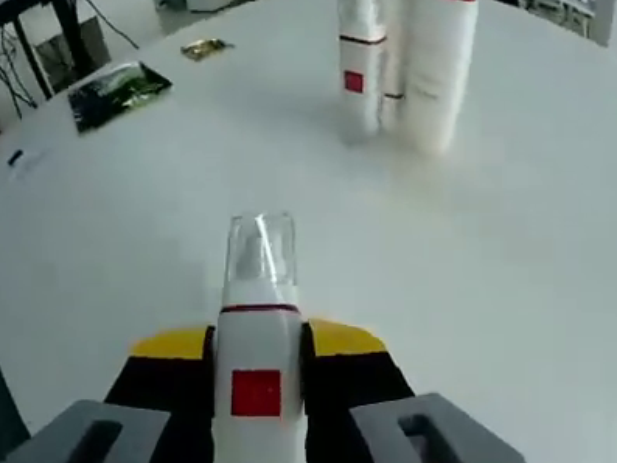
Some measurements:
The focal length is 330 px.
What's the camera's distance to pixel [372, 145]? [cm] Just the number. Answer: 25.5
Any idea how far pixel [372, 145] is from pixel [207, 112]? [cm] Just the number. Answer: 15.9
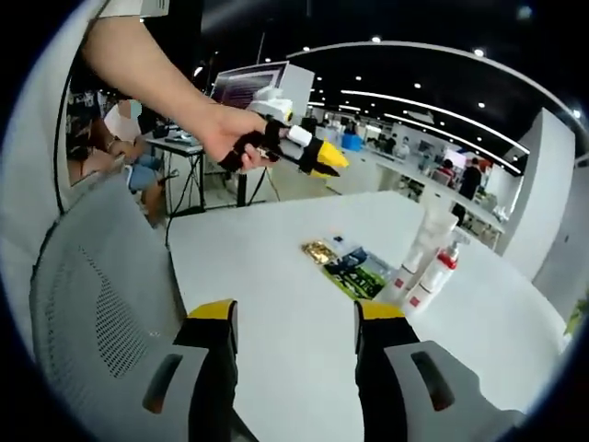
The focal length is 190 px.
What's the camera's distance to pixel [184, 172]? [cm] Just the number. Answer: 152.2
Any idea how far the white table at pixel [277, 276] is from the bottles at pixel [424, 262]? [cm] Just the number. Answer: 24.9
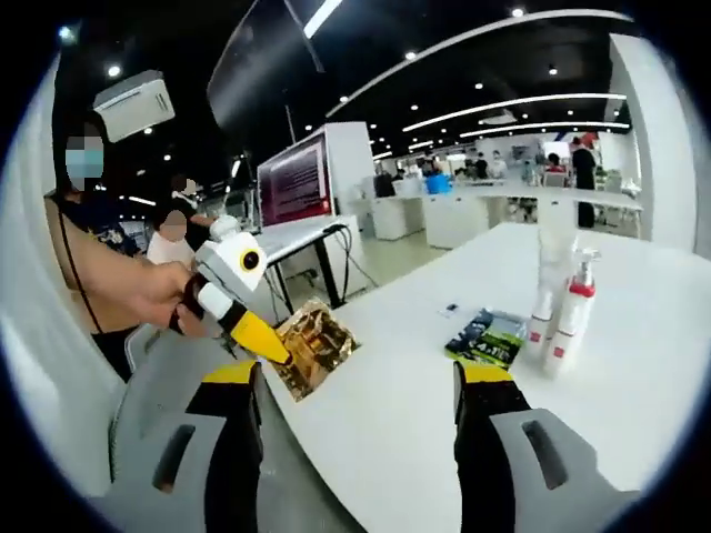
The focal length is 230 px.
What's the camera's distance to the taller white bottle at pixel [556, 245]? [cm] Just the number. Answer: 21.4
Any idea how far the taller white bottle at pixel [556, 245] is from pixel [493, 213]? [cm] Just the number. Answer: 305.7
